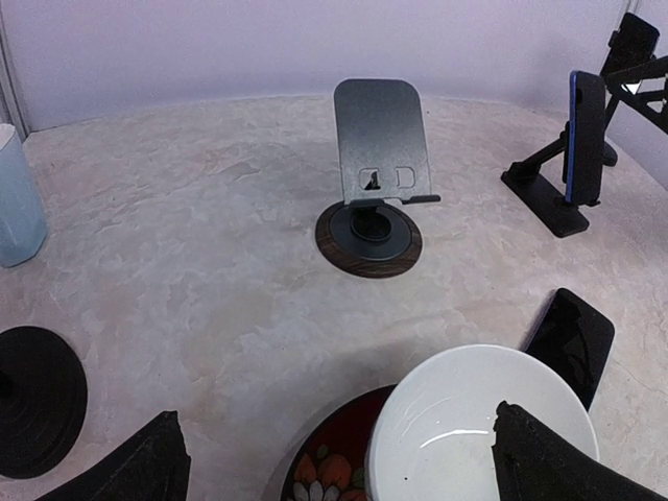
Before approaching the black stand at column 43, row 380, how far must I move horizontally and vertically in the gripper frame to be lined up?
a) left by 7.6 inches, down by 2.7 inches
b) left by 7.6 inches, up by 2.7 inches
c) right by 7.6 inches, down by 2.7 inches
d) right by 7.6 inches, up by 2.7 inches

a)

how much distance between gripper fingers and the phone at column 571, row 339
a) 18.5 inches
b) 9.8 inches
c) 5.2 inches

b)

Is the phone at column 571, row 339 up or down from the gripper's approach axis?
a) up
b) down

b)

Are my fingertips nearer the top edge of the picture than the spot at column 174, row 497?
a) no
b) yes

b)

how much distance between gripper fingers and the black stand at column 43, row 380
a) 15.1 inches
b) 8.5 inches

b)

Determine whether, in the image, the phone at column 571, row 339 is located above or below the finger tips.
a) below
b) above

b)

